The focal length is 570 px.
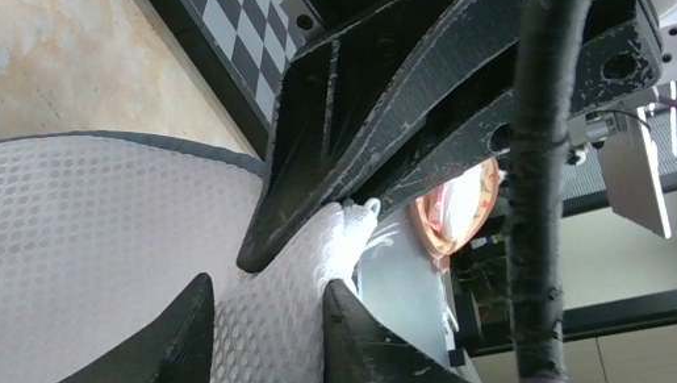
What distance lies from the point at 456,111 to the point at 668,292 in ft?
15.50

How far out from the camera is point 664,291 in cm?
429.4

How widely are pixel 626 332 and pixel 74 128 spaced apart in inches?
182.40

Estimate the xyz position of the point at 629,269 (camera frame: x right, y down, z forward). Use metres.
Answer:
(2.153, 0.589, 4.516)

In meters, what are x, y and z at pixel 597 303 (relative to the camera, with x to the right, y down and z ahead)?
(1.902, 0.837, 4.442)

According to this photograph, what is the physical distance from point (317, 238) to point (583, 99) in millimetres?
85

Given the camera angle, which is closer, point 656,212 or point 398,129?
point 398,129

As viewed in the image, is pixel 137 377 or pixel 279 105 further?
pixel 279 105

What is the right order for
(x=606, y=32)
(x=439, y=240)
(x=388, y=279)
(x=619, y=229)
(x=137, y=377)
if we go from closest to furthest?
(x=137, y=377) → (x=606, y=32) → (x=388, y=279) → (x=439, y=240) → (x=619, y=229)

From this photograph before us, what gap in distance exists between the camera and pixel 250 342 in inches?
5.25

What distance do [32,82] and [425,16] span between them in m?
0.16

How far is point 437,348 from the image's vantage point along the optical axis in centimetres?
87.8

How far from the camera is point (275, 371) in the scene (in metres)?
0.13

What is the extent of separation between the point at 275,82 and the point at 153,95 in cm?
15.6

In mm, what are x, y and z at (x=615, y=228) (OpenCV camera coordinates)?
(2123, 293, 4672)

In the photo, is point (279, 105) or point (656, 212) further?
point (656, 212)

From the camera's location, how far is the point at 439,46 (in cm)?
15.5

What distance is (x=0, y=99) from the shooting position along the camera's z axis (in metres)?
0.21

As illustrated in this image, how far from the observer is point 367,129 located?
15.6 cm

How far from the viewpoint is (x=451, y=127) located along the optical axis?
0.17 meters

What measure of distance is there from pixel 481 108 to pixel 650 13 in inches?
2.10

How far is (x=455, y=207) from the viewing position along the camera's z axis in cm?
101.2

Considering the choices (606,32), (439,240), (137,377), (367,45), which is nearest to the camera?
(137,377)
